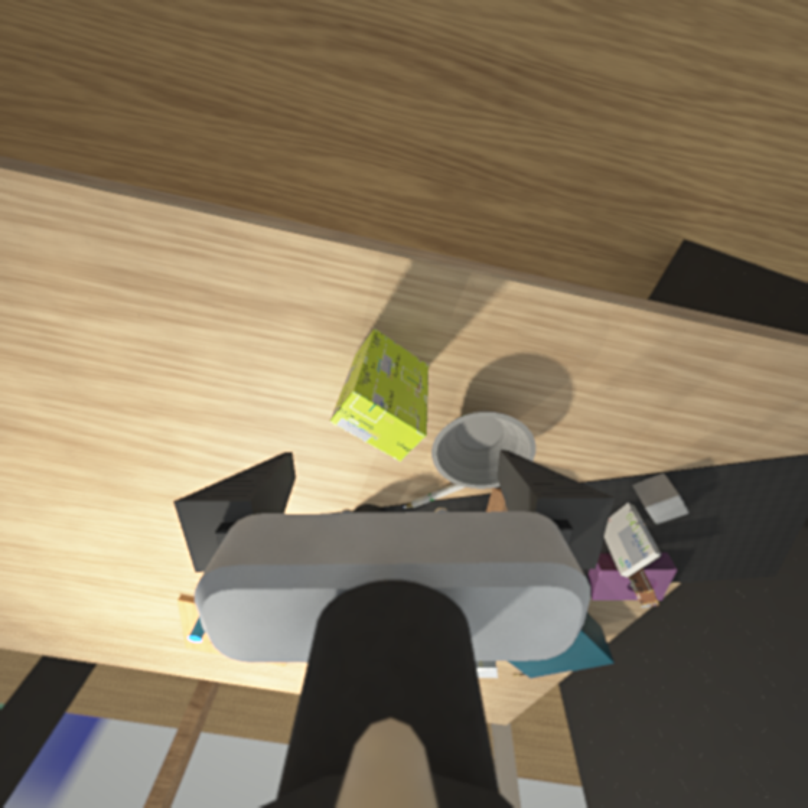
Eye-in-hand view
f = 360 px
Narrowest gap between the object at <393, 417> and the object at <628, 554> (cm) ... 26.8
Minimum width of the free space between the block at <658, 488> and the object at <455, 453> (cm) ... 13.2
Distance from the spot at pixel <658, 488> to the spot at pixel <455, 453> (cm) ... 20.2
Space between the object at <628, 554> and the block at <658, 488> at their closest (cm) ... 1.0
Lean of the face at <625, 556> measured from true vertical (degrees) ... 0
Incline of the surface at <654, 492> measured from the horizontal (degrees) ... 90
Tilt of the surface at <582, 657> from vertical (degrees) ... 90
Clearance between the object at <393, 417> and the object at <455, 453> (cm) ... 3.3
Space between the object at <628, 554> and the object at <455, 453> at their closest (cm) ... 14.8
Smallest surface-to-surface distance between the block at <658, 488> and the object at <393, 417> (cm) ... 24.9
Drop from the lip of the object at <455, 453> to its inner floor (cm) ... 2.9
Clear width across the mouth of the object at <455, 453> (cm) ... 7.9
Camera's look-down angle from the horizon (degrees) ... 55
